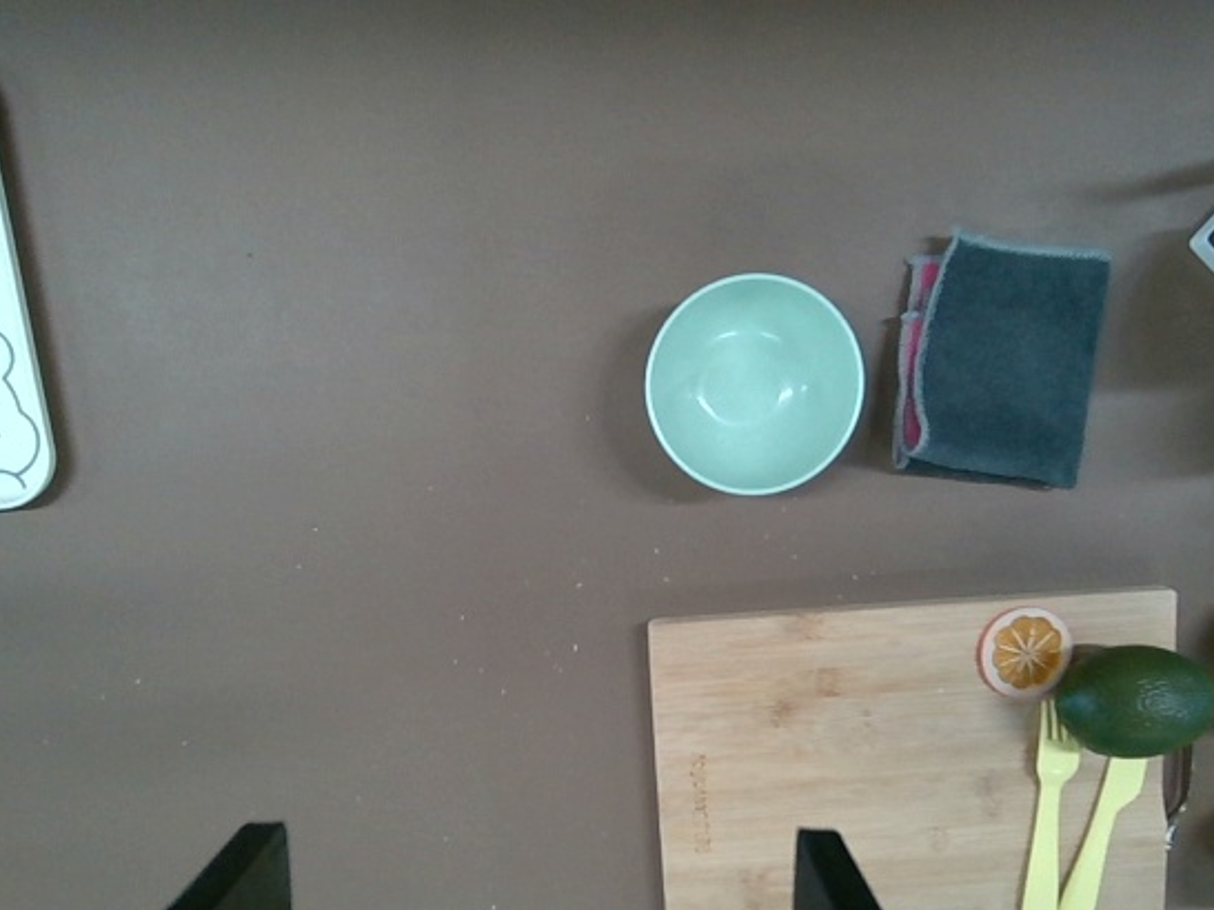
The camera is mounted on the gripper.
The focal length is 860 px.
Can the hand, opened 0.1 meters, get around the orange slice?

Yep.

Depth estimate for the orange slice, please. In m, please.

0.532

